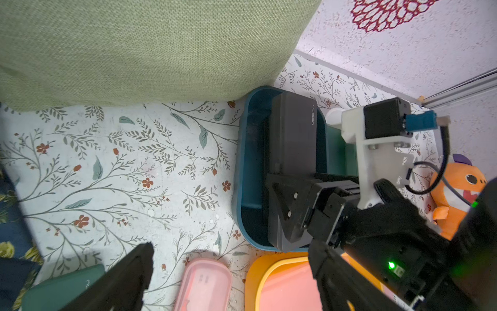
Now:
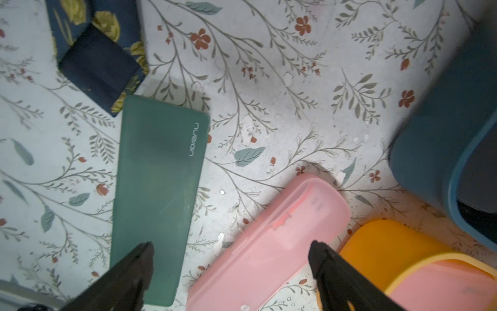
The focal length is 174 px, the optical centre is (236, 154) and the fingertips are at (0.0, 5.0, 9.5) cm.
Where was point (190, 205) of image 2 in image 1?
out of view
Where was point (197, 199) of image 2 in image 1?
out of view
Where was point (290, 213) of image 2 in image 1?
[187, 299]
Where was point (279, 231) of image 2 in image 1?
out of view
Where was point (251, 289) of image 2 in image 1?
out of view
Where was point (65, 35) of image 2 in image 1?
out of view
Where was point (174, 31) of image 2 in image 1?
[59, 226]
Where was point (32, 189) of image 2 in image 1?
out of view
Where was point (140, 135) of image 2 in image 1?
out of view
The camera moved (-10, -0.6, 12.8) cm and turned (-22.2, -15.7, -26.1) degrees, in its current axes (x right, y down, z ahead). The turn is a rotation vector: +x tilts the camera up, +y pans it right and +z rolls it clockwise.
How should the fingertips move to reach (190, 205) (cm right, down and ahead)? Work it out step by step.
Same point in image 1: out of view, so can't triangulate
Estimated depth ≈ 15.9 cm
Right of the camera ≈ -4.2 cm
Down from the camera ≈ 4.4 cm
From the fingertips = (right, down, depth) - fingertips = (-4.2, 4.4, 15.9) - (0.0, 5.0, 9.5) = (-4.2, -0.6, 6.4) cm
Would closing now pinch that exact spot? no
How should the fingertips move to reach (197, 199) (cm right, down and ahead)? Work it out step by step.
Same point in image 1: out of view, so can't triangulate
Estimated depth ≈ 18.5 cm
Right of the camera ≈ -4.1 cm
Down from the camera ≈ 4.5 cm
From the fingertips = (right, down, depth) - fingertips = (-4.1, 4.5, 18.5) - (0.0, 5.0, 9.5) = (-4.1, -0.5, 9.0) cm
Would closing now pinch that exact spot? no
